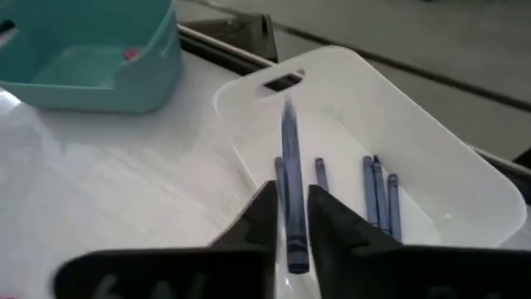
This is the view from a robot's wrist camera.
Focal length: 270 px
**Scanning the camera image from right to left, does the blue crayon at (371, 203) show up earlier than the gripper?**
Yes

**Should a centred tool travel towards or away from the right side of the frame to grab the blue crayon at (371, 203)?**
Towards

